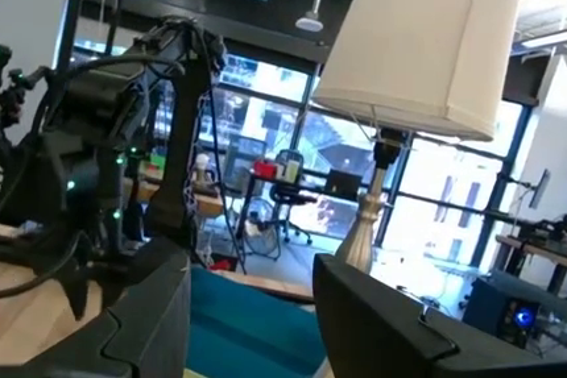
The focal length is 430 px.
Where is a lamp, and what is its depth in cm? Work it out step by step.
Position in the image: (421, 49)
Edge pixels: (314, 94), (493, 131)
Size in the image = √((493 - 314)² + (131 - 94)²) = 183 px
Real size ≈ 22.5 cm
Distance from the camera = focal length · real size / size in the image = 430 · 22.5 / 183 = 52.9 cm
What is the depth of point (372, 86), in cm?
53.5
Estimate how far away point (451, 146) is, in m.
4.389
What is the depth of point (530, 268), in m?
3.424
